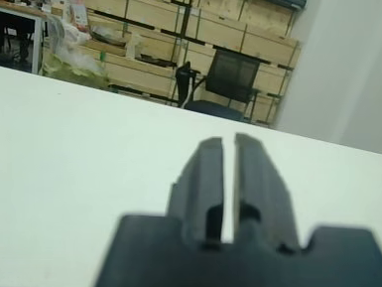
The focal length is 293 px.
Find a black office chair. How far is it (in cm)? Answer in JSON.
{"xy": [227, 83], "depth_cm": 232.8}
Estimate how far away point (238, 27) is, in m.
2.47
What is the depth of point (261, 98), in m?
2.72
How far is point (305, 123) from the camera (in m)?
2.70
